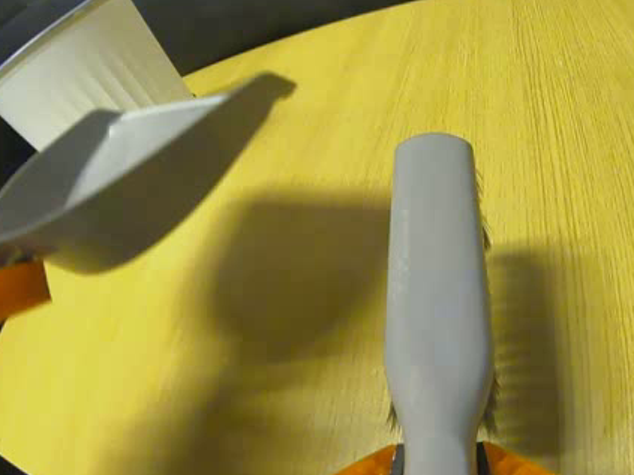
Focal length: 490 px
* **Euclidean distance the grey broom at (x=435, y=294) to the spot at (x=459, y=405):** 3.4 cm
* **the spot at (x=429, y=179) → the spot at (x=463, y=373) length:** 6.9 cm
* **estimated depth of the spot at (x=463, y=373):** 11.1 cm
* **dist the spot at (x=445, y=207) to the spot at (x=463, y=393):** 6.2 cm
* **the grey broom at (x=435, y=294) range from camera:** 12.5 cm
